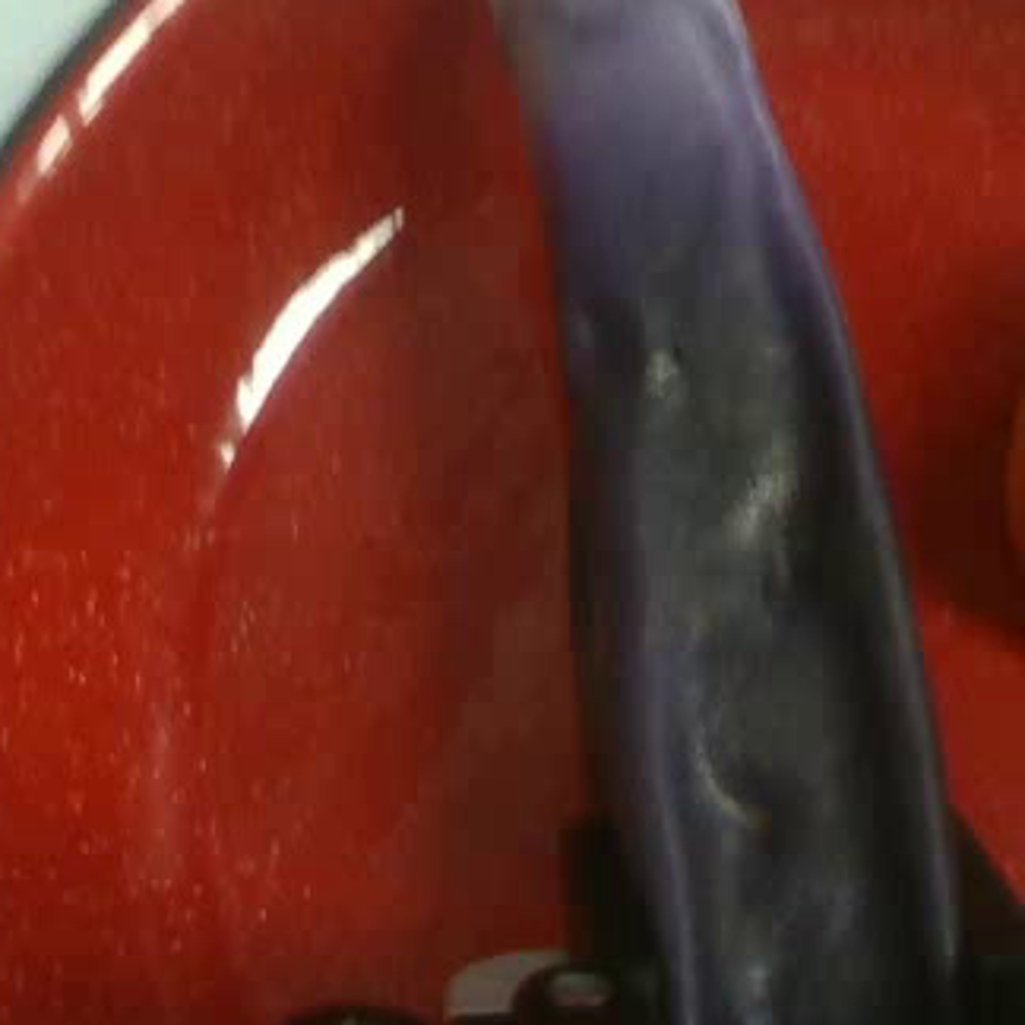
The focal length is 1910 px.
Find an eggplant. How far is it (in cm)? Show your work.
Position in the image: (745, 634)
Edges: (575, 557), (886, 501)
Span in pixels = √((886 - 575)² + (557 - 501)²) = 316 px
Actual span ≈ 2.7 cm
Depth = focal length · actual span / span in pixels = 1910 · 2.7 / 316 = 16.3 cm
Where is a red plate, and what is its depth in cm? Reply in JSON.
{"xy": [197, 745], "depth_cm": 22.4}
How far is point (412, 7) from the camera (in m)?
0.23
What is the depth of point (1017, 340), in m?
0.23
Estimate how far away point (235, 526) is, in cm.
23.0
